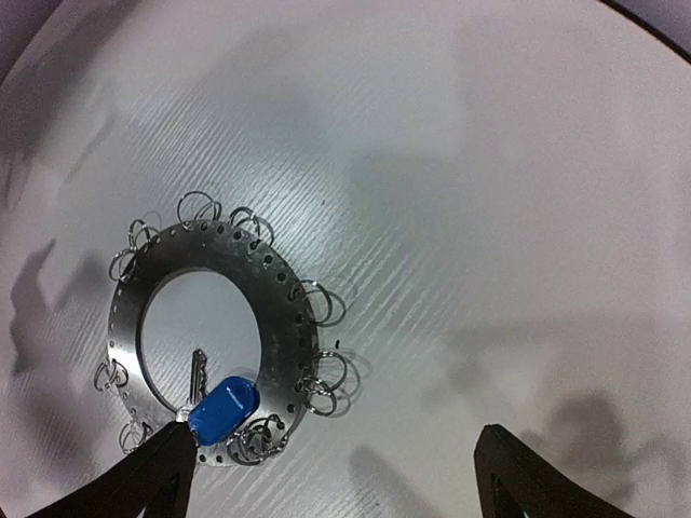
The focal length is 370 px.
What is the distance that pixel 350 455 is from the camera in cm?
16.0

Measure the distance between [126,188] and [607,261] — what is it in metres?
0.287

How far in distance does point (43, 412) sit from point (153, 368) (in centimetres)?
13.9

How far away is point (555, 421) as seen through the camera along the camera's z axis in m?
0.140

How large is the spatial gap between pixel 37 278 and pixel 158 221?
0.468 ft

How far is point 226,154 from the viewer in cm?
20.3

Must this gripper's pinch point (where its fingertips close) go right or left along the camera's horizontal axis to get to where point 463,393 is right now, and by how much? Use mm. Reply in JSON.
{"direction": "right", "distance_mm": 57}

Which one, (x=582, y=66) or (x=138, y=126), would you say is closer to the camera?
(x=582, y=66)

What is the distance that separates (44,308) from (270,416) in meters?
0.206

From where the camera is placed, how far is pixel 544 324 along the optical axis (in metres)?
0.150

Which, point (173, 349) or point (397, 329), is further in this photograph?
point (173, 349)

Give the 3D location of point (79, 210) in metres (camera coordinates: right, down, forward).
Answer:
(-0.192, -0.036, 0.230)

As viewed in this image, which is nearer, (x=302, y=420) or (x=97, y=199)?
(x=302, y=420)

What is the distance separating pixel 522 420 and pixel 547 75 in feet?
0.600

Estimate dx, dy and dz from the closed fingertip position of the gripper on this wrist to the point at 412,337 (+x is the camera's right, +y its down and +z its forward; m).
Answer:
(0.035, -0.017, 0.070)

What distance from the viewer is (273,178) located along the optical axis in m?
0.193

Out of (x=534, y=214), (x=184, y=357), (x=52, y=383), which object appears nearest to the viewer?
(x=534, y=214)

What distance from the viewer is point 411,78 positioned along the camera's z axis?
185 millimetres

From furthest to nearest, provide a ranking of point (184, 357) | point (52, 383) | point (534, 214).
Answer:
point (52, 383) → point (184, 357) → point (534, 214)

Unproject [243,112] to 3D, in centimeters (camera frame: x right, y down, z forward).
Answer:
(-5.6, -8.8, 20.6)

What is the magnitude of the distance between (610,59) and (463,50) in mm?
97

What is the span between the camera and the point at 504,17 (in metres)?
0.179

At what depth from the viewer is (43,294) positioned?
0.748ft

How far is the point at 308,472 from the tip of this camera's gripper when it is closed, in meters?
0.088

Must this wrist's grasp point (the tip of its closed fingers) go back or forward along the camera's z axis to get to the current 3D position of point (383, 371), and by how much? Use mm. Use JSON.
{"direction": "forward", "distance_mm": 70}

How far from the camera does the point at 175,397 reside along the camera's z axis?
7.31 inches

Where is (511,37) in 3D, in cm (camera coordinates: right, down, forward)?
(10.5, -13.3, 17.6)
